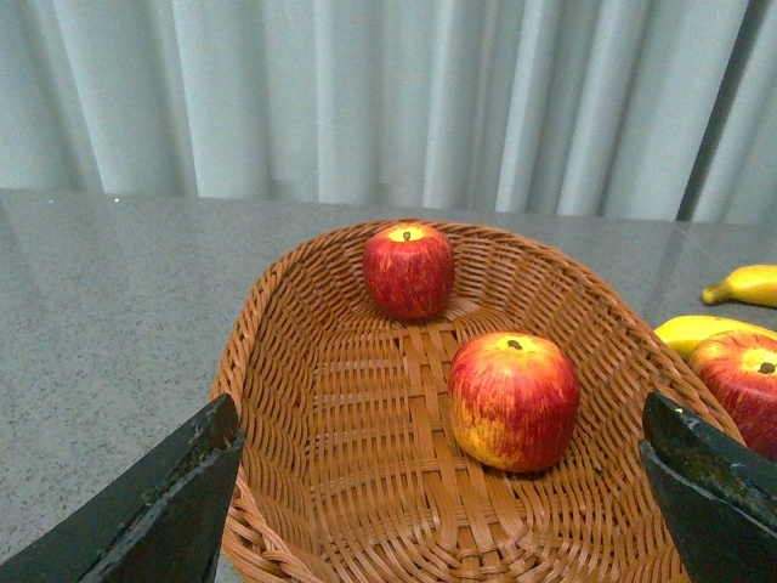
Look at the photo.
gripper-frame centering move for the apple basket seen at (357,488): 0.024 metres left, 0.137 metres down.
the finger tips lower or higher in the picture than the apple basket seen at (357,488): Higher.
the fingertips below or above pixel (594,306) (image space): Below.
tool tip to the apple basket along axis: 0.086 metres.
